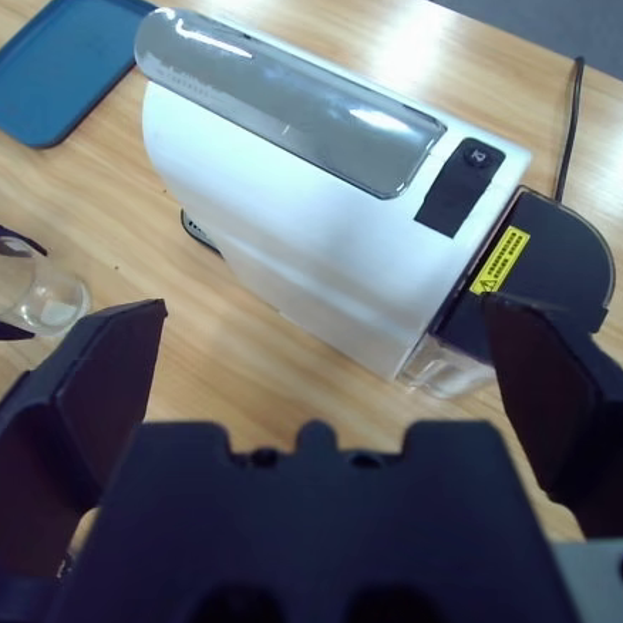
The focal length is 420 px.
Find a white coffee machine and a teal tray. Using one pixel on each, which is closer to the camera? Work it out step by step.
White coffee machine: pixel (305, 218), depth: about 20.9 cm
Teal tray: pixel (61, 63), depth: about 50.7 cm
Comparison: 20.9 < 50.7
Closer: white coffee machine
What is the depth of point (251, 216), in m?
0.231
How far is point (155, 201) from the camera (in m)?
0.447
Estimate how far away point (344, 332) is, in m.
0.309
